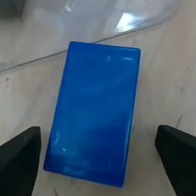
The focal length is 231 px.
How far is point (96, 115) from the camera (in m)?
0.102
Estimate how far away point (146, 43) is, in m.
0.125
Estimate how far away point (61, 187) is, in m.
0.112
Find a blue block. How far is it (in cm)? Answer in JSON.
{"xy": [93, 111], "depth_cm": 10.3}
